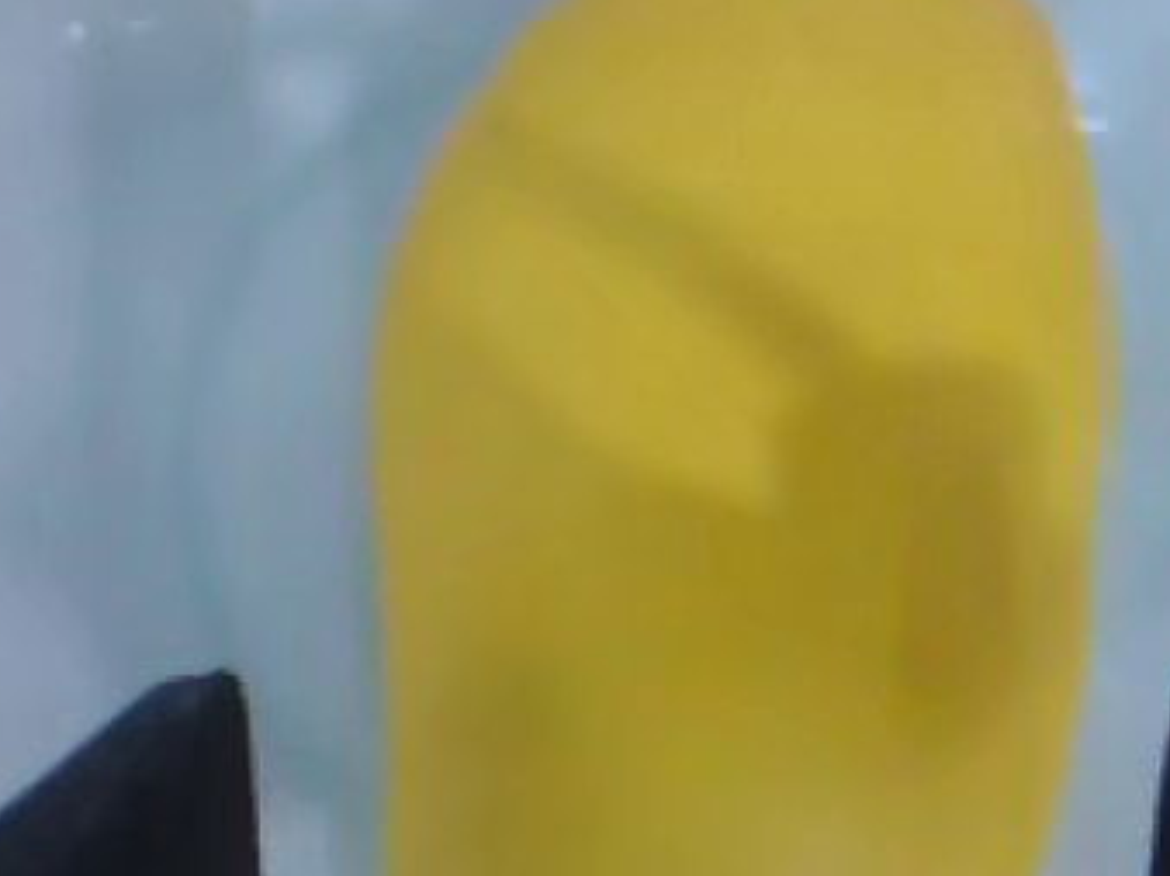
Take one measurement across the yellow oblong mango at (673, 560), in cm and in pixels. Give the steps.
Actual size ≈ 6.4 cm
Edge pixels: (375, 560), (1092, 560)
Apparent size = 1092 - 375 = 717 px
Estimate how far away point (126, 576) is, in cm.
17.2
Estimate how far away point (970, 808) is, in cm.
14.5
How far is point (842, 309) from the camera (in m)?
0.136
